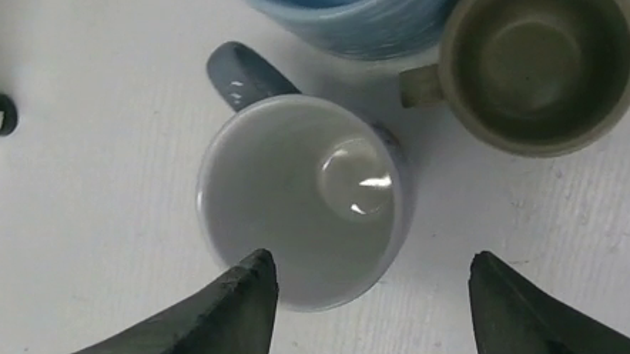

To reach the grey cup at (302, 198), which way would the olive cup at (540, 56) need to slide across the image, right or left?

Left.

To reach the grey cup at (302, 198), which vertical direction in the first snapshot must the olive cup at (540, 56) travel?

Down.

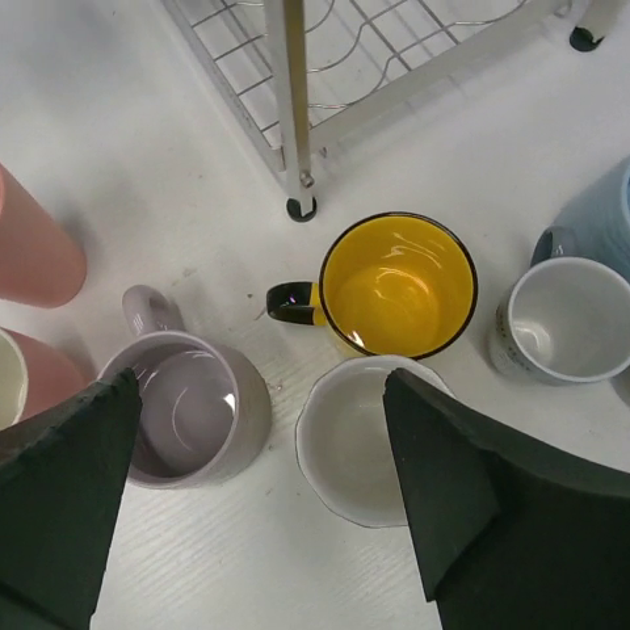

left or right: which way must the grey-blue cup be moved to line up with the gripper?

Left.

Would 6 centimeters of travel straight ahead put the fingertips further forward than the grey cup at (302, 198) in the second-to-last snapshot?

Nope.

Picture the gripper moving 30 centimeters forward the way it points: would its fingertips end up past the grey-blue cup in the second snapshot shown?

Yep.

